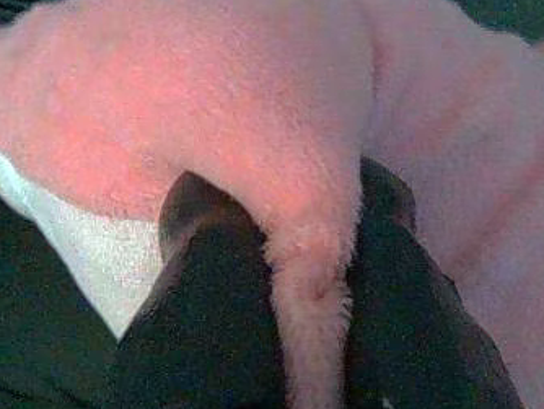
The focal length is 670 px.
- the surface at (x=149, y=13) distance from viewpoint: 10.3 cm
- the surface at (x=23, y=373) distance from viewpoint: 43.2 cm
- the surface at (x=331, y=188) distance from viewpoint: 7.3 cm
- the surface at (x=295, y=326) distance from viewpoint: 6.4 cm
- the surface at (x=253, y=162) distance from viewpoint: 7.7 cm
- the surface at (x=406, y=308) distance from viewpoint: 6.3 cm
